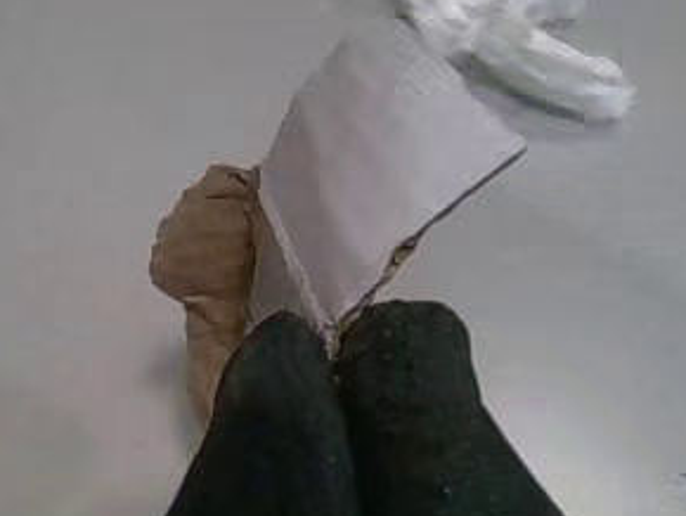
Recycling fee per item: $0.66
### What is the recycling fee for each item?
The recycling fee is $0.66 per item.

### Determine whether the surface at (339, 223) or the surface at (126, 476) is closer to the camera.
Of the surface at (339, 223) and the surface at (126, 476), the shallower in depth is the surface at (339, 223).

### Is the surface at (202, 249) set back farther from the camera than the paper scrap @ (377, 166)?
Yep.

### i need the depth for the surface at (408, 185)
Along the camera's viewing axis, the surface at (408, 185) is 10 cm out.

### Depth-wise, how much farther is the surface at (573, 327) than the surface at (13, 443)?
Measured from the camera, the surface at (573, 327) sits behind the surface at (13, 443) by 6 cm.

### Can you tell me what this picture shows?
Two dark gripper fingers are at a white, card-like piece with a crumpled brown piece beside it, over a pale grey surface with a crumpled white item near the top.

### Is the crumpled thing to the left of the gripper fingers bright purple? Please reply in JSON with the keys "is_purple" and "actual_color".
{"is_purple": false, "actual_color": "brown"}

